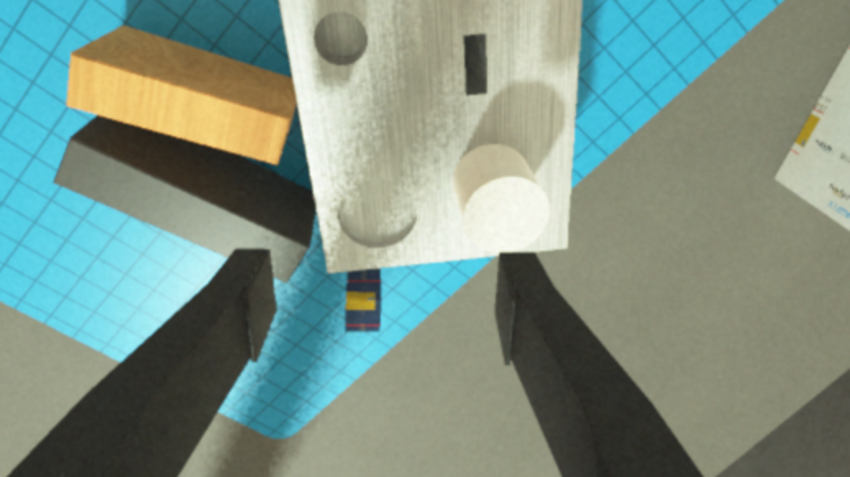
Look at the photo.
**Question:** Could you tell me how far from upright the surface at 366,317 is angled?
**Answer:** roughly 90°

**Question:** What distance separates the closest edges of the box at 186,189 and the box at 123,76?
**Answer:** roughly 1.3 cm

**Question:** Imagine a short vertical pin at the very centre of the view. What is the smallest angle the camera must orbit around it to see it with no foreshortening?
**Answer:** roughly 57°

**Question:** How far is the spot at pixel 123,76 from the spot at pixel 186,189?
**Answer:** roughly 5.2 cm

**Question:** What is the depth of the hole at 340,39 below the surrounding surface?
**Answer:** roughly 1.4 cm

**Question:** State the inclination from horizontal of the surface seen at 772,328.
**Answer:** roughly 0°

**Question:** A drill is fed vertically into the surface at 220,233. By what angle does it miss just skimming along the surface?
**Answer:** roughly 90°

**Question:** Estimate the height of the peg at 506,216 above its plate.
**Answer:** roughly 3.0 cm

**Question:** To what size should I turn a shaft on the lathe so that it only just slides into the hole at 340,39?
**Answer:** roughly 2.0 cm

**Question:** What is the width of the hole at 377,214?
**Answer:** roughly 3.4 cm

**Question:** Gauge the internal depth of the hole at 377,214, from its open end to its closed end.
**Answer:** roughly 0.4 cm

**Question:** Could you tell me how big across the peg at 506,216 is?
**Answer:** roughly 3.2 cm

